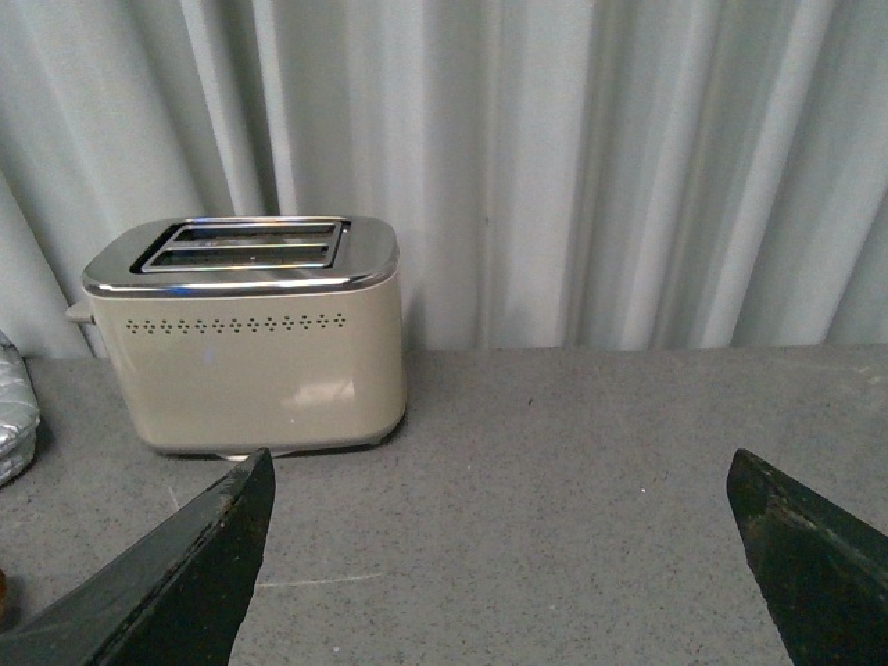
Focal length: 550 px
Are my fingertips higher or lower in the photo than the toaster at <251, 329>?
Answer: lower
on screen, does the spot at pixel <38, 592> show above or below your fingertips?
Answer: below
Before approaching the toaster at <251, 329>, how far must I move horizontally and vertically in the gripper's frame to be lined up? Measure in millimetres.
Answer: 161 to the left, 140 down
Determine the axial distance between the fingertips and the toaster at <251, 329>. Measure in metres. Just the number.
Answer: 0.302
